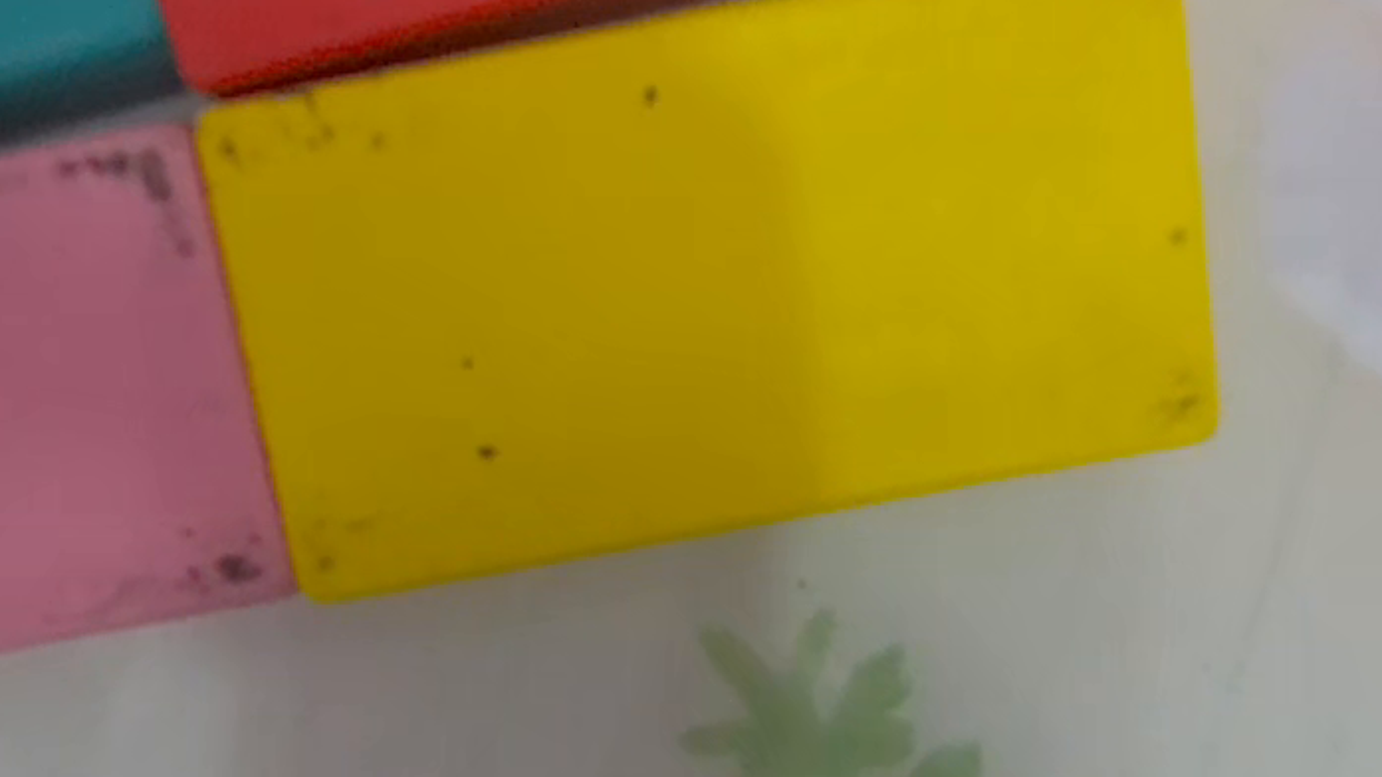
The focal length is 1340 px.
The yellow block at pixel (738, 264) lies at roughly 8.3 cm from the camera.
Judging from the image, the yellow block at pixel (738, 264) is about 6.0 cm long.
